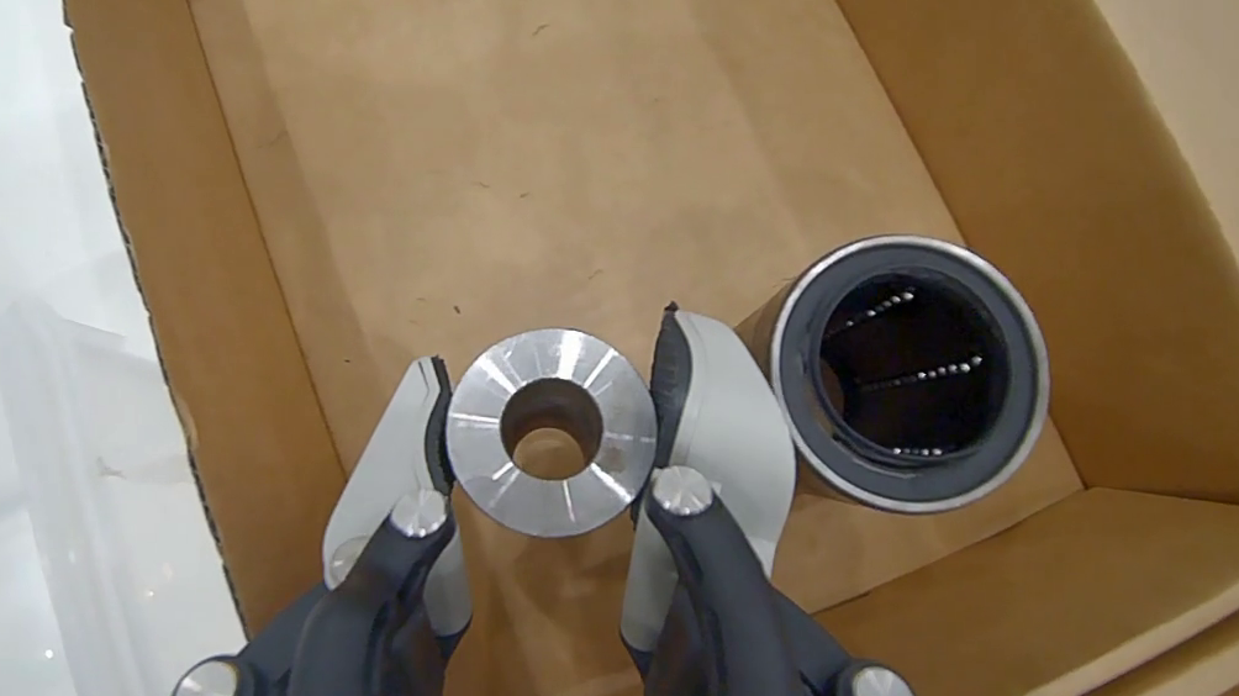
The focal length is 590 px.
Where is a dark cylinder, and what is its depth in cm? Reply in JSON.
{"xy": [901, 359], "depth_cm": 13.3}
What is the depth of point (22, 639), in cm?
18.3
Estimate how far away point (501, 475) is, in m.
0.11
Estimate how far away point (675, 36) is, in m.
0.19
